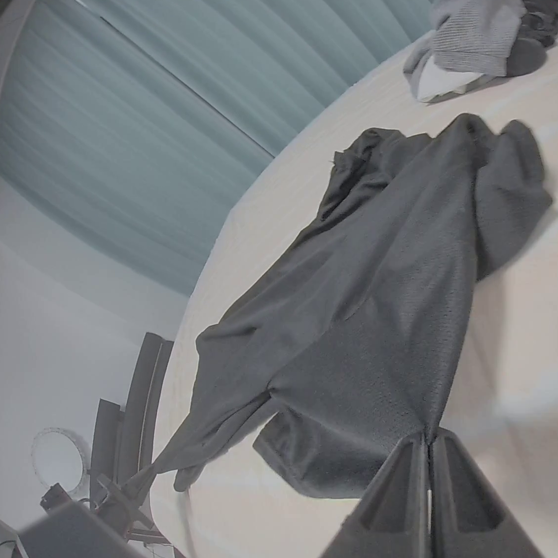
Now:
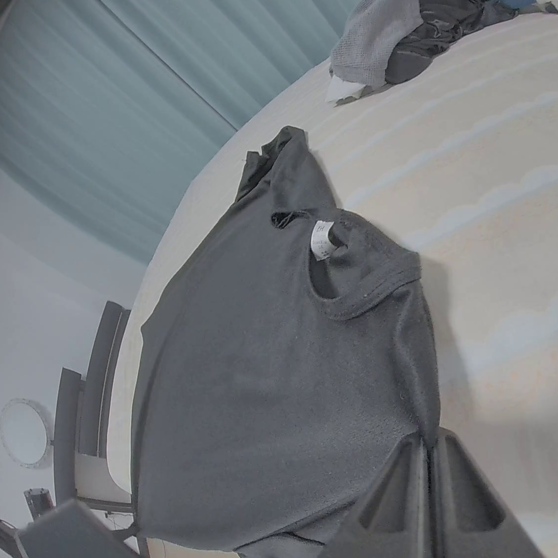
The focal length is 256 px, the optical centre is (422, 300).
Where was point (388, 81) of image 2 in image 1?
[507, 72]
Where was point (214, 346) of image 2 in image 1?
[345, 441]
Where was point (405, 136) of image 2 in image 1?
out of view
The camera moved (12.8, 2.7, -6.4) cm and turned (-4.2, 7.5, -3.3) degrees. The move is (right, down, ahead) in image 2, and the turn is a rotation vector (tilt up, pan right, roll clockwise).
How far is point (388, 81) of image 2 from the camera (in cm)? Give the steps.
Match in image 1: (507, 72)
Lens distortion: too large to triangulate
Estimated depth ≈ 27.8 cm
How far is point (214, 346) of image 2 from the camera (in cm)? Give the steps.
Match in image 1: (345, 441)
Lens distortion: too large to triangulate
Estimated depth ≈ 19.8 cm
